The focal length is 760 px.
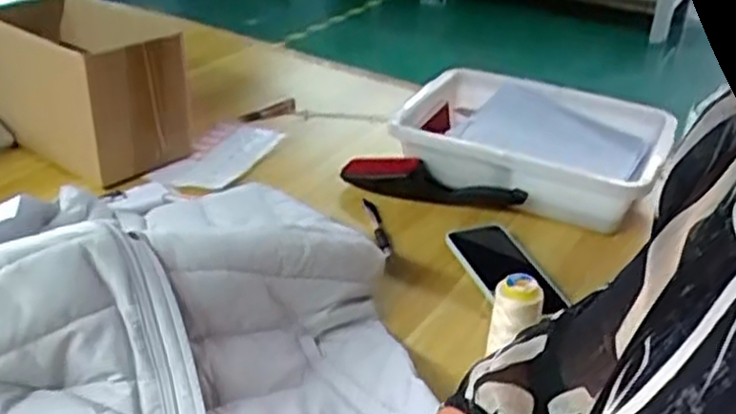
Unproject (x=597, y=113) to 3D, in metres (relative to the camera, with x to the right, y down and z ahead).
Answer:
(0.320, -0.130, 1.061)

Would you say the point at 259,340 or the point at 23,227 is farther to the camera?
the point at 23,227

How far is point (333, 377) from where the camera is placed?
2.238 feet

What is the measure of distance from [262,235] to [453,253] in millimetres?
275

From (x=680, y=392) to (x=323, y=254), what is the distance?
0.461 meters

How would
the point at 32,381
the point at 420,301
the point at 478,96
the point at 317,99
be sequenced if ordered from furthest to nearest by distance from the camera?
the point at 317,99 > the point at 478,96 > the point at 420,301 > the point at 32,381

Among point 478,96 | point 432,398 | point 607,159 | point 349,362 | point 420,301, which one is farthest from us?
point 478,96

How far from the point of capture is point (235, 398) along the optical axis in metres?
0.612

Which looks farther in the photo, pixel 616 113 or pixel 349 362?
pixel 616 113

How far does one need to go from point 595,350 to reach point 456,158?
2.071ft

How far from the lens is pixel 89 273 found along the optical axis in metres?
0.546

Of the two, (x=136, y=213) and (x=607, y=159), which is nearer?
(x=136, y=213)

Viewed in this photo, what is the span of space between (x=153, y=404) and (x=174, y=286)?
89 millimetres

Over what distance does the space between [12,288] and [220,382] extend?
17.6 centimetres

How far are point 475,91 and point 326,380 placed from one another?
23.40 inches

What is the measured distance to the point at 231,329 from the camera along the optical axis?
2.093ft

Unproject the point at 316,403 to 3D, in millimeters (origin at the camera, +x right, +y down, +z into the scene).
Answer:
(-44, 168, 651)

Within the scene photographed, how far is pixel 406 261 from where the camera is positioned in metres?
0.865

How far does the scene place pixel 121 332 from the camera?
0.551 m

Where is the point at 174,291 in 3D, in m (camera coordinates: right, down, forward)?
(-0.148, 0.065, 0.583)

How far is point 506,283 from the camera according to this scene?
2.173 feet

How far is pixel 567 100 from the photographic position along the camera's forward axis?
1.079 m

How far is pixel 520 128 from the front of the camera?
1.052m
